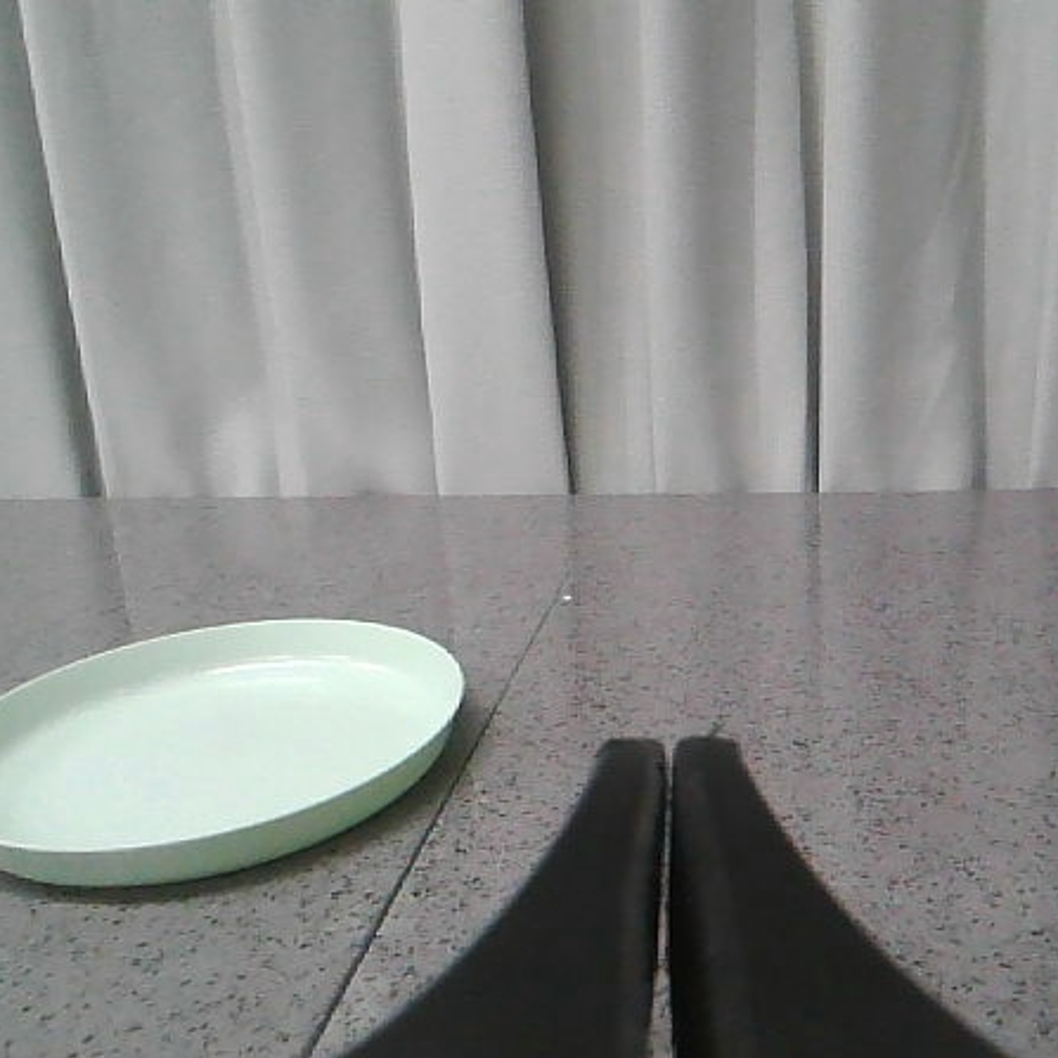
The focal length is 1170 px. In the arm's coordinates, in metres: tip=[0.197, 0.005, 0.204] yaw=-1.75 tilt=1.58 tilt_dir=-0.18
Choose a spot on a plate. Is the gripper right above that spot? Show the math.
Plate: pixel (195, 746)
Spot straight below the gripper: below the picture
Gap right in the picture ≈ -0.187 m
Gap up in the picture ≈ 0.295 m
Picture right, in the arm's axes = (cos(yaw), sin(yaw)) = (cos(-1.75), sin(-1.75)) = (-0.178, -0.984)
Picture up, in the arm's axes = (-sin(yaw), cos(yaw)) = (0.984, -0.178)
Move = gap right × picture right + gap up × picture up = -0.187 × (-0.178, -0.984) + 0.295 × (0.984, -0.178) = (0.324, 0.131) m
Goal = tip + move = (0.197, 0.005) + (0.324, 0.131) = (0.521, 0.136) m
Length of the move = √(0.324² + 0.131²) = 0.349 m
Lined up (within 0.02 m)? 0.349 ≥ 0.02, so no
